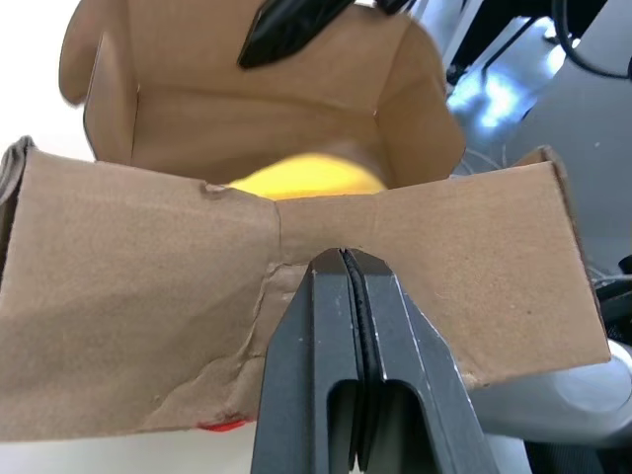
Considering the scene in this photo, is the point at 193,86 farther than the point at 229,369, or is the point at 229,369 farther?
the point at 193,86

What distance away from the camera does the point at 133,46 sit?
0.726 ft

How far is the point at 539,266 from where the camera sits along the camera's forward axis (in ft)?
0.34

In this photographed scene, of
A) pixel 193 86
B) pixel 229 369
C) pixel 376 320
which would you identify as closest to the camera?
pixel 376 320

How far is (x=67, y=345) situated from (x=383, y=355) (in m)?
0.07

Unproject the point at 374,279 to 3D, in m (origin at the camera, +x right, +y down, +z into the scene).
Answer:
(0.012, 0.008, 0.077)

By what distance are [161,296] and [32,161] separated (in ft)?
0.14

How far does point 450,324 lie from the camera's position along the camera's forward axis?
0.335 feet

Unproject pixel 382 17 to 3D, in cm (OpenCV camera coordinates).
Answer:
(4.4, -14.6, 25.3)

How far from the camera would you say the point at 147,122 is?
0.25m

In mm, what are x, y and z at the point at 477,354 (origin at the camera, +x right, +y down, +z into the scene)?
(41, 29, 99)

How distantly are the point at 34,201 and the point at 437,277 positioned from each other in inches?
3.95

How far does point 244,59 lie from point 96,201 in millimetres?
131

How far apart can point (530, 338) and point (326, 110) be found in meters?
0.25

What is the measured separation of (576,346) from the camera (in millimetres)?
98

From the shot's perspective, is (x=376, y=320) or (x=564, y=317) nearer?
(x=376, y=320)

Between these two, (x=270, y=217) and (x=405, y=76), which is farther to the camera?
(x=405, y=76)

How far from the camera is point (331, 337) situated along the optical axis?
6.3 centimetres

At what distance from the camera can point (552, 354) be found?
9.8 centimetres

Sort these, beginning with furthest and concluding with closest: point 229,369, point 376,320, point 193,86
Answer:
point 193,86 → point 229,369 → point 376,320

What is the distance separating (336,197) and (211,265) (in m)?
0.04

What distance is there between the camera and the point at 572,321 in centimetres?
9.9

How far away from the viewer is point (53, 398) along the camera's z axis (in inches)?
3.11
